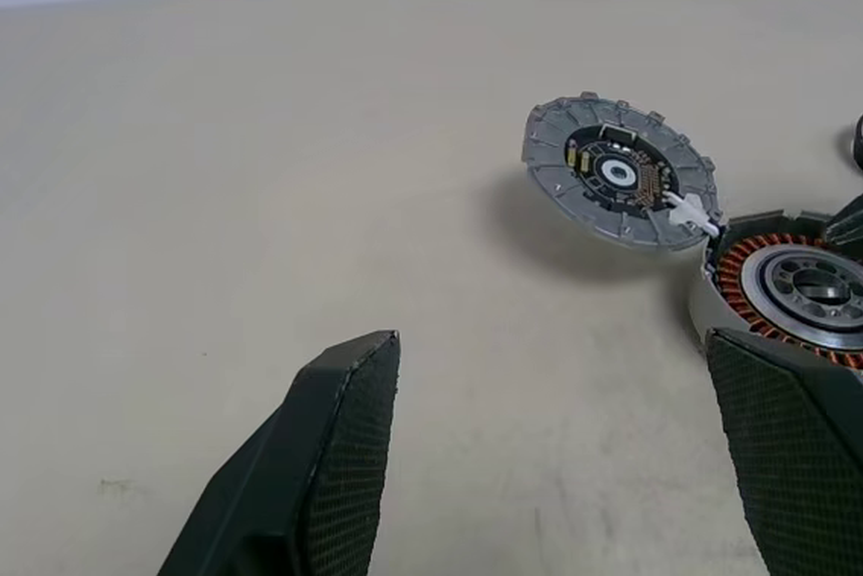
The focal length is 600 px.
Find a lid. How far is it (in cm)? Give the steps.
Position in the image: (610, 160)
Edge pixels: (526, 136), (719, 209)
Span in pixels = sqrt((719 - 526)^2 + (209 - 136)^2) = 206 px
Real span: about 8.5 cm
Distance = focal length * real span / span in pixels = 600 * 8.5 / 206 = 24.8 cm
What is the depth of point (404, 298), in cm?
23.4
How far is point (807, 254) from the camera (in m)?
0.23
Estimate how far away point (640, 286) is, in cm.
24.8
